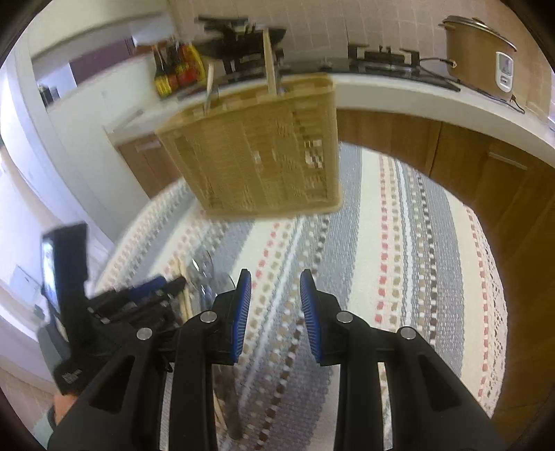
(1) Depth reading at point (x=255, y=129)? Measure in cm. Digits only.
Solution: 17.5
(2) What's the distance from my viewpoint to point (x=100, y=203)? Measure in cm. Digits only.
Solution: 59.5
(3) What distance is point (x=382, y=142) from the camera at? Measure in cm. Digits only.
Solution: 36.6
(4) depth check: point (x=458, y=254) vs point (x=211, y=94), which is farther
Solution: point (x=211, y=94)
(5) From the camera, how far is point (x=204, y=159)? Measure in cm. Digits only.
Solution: 20.8
